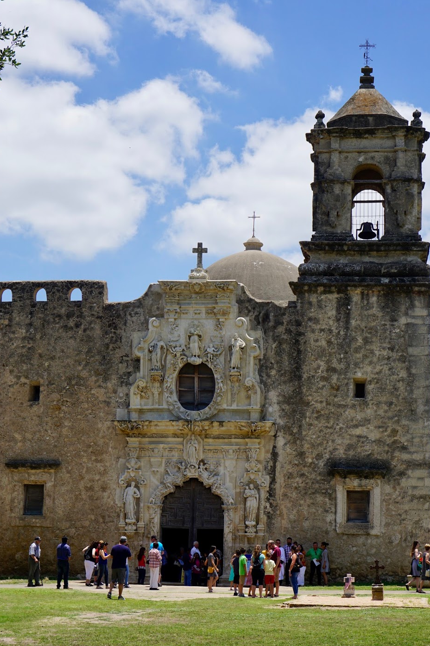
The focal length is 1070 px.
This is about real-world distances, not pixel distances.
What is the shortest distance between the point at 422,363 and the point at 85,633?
12.0 meters

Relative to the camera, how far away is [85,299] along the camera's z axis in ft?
87.6

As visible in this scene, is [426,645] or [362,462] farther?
[362,462]

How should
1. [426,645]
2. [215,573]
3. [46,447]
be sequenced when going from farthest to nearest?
[46,447]
[215,573]
[426,645]

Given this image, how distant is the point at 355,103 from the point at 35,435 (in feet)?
37.7

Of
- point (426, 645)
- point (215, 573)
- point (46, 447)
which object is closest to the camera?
point (426, 645)

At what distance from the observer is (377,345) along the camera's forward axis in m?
25.2

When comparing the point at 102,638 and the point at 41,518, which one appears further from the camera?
the point at 41,518

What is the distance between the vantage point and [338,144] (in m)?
26.3

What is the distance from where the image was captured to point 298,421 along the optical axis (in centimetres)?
2508

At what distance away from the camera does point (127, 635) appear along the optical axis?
15.6 metres

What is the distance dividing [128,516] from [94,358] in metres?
3.95

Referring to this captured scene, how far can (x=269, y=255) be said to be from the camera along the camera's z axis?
3382cm

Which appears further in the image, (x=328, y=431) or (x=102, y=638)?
(x=328, y=431)

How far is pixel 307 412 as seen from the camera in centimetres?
2508

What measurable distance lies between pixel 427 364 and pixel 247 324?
4.34m

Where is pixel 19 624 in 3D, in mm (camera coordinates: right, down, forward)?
(-2963, 4567, 16319)

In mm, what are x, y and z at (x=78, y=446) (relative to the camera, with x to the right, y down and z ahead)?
(-3305, 2975, 25988)

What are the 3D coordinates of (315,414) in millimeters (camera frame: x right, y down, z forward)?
(2342, 2131, 25064)

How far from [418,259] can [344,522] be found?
21.1 ft

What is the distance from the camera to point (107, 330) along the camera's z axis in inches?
1037

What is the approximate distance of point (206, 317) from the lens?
25.8 meters

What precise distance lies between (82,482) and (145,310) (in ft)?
14.5
